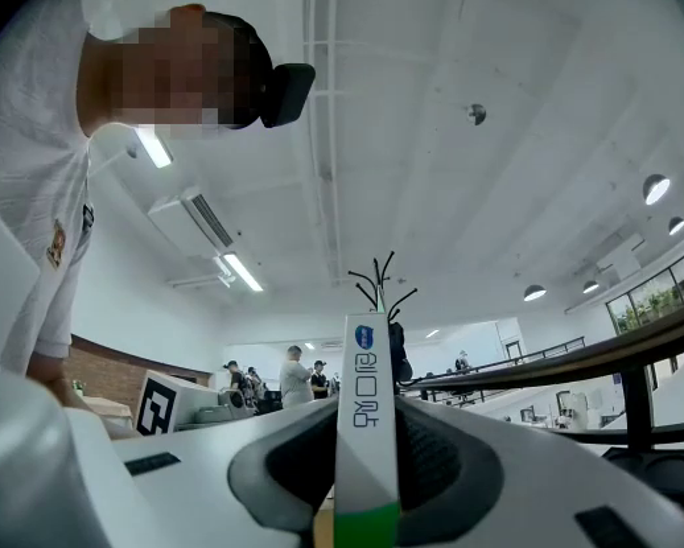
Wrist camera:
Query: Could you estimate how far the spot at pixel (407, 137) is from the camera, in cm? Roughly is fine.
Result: 257 cm.
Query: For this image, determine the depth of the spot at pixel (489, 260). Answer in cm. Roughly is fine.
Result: 474 cm.
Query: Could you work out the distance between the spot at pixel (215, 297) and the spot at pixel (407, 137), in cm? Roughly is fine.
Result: 559 cm.
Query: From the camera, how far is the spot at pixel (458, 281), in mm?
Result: 5121 mm.
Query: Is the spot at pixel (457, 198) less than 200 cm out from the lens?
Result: No.
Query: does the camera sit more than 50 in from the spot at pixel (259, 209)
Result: Yes.
